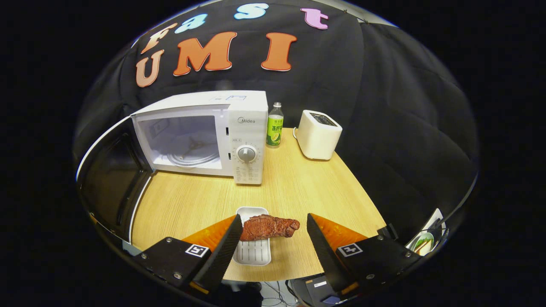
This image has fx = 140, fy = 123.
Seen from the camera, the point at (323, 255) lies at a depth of 75 mm.
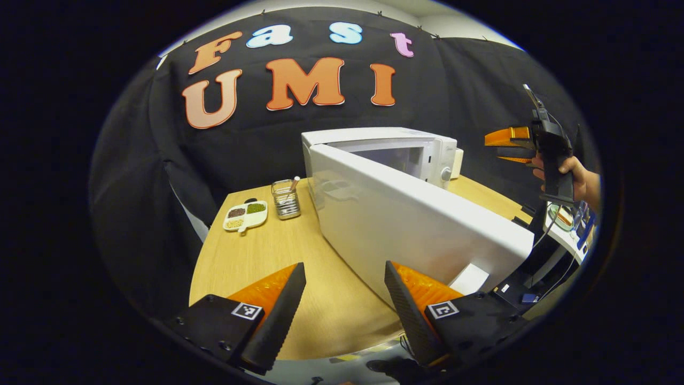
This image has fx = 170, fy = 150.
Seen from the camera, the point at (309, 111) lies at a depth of 677 mm.
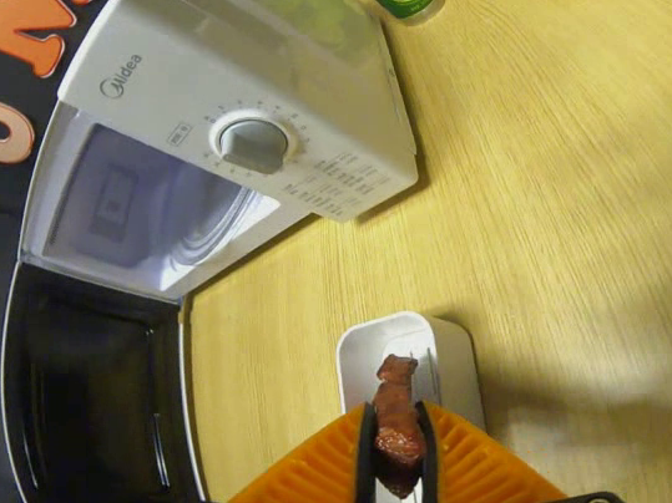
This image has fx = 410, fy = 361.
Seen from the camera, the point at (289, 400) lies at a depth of 336 mm.
